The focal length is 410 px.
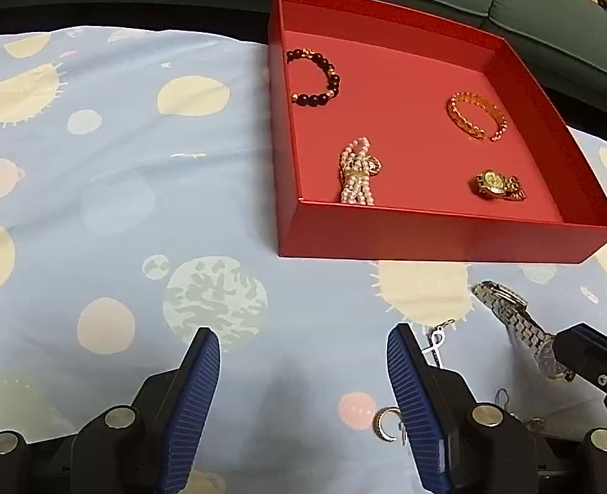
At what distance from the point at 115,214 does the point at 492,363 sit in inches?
8.92

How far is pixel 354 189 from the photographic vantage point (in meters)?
0.239

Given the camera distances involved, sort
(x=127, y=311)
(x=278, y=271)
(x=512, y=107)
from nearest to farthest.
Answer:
(x=127, y=311), (x=278, y=271), (x=512, y=107)

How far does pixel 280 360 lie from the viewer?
190 millimetres

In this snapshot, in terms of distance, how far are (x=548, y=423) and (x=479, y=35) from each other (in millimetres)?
351

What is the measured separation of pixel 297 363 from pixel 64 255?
0.132 metres

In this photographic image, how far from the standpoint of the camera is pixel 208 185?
0.232m

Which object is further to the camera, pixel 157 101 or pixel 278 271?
pixel 157 101

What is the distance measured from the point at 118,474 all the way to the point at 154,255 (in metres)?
0.152

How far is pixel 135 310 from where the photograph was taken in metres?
0.186

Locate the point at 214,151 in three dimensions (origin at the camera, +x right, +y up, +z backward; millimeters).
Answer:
(-55, 59, -247)

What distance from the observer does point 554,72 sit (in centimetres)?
84.1

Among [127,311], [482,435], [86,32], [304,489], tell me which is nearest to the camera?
[482,435]

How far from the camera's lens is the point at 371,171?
260 mm

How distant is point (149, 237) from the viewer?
0.681ft

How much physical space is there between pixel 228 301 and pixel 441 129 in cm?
22.3

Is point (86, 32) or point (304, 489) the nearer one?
point (304, 489)

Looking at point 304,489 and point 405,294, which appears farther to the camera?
point 405,294

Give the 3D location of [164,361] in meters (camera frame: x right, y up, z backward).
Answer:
(-0.064, -0.052, -0.177)

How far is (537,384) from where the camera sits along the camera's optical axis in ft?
0.690

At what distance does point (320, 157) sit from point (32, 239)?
0.597ft

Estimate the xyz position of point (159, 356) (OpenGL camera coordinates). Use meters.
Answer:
(-0.066, -0.051, -0.178)

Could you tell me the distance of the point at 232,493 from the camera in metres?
0.152
